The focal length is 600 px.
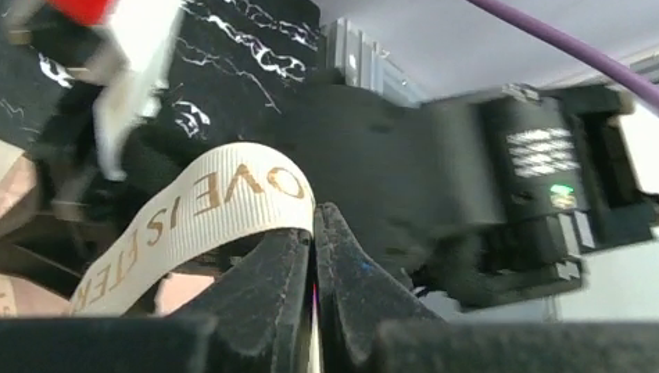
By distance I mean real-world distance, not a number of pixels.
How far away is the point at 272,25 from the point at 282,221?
1.739ft

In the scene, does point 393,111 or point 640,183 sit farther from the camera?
point 640,183

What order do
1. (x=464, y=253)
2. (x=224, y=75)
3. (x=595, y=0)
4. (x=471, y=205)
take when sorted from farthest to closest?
(x=595, y=0) → (x=224, y=75) → (x=464, y=253) → (x=471, y=205)

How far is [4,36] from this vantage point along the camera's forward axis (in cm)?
38.8

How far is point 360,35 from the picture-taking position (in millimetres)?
741

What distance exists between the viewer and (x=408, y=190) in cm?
15.9

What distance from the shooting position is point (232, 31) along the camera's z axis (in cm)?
56.5

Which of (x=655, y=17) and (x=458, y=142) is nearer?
(x=458, y=142)

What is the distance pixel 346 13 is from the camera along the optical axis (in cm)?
71.0

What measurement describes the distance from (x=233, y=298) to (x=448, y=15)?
0.68 m

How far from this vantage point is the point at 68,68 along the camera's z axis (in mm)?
192

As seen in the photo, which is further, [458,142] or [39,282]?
[39,282]

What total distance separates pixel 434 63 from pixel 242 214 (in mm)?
714

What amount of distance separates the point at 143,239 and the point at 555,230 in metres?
0.15

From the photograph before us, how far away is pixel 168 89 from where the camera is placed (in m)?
0.48

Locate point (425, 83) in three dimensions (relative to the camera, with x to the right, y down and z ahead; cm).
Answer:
(13.5, -14.6, 84.1)

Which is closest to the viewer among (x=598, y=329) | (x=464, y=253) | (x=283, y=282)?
(x=598, y=329)

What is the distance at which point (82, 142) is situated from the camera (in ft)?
0.71

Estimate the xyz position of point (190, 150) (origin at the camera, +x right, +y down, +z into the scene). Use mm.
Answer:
(-56, -15, 241)

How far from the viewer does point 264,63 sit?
1.940 feet

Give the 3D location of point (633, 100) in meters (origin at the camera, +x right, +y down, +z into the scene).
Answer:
(0.125, -0.036, 0.245)

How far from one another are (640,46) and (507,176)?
0.63 metres

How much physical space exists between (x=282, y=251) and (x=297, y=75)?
540mm
